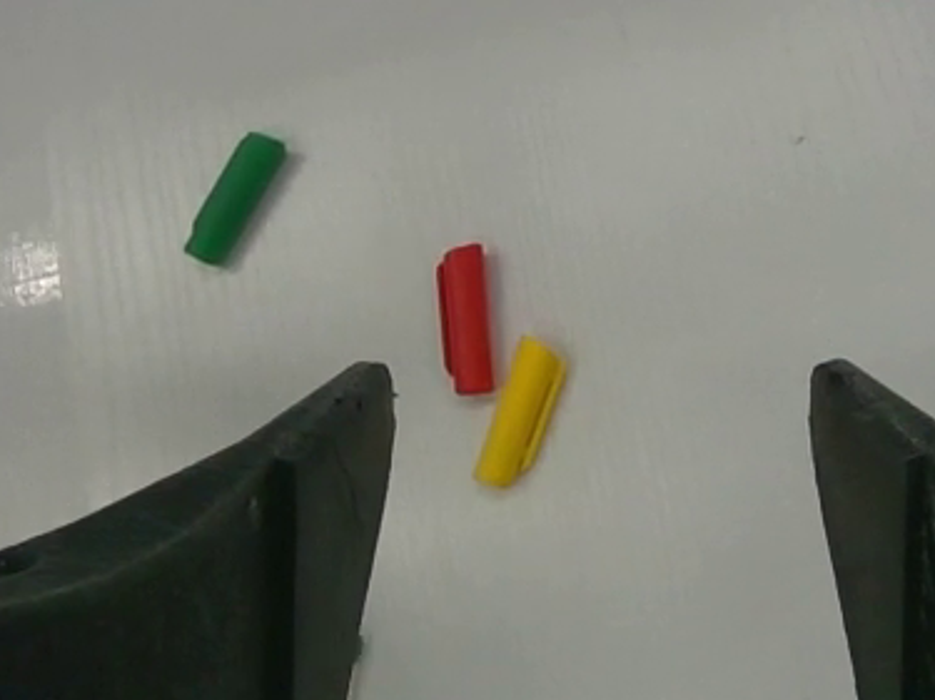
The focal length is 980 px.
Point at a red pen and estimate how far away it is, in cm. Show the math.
Location: (460, 277)
Endpoints: (459, 248), (471, 394)
Size in pixels = √((471 − 459)² + (394 − 248)²) = 146 px
True size ≈ 4.1 cm
Distance from the camera = focal length × true size / size in pixels = 980 × 4.1 / 146 = 27.5 cm
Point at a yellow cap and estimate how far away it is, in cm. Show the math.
Location: (537, 372)
Endpoints: (497, 485), (546, 347)
Size in pixels = √((546 − 497)² + (485 − 347)²) = 146 px
True size ≈ 4.0 cm
Distance from the camera = focal length × true size / size in pixels = 980 × 4.0 / 146 = 26.8 cm
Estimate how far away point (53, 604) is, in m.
0.06
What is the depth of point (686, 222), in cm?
28.2
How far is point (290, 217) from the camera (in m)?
0.29
